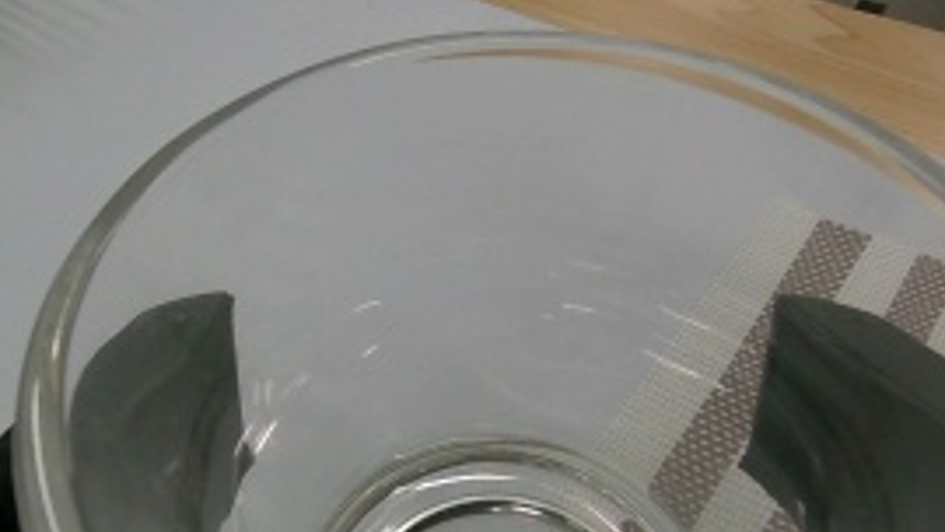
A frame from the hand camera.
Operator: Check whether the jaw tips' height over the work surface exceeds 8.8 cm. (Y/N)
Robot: N
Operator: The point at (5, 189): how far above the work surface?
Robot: Its height is 0.0 cm.
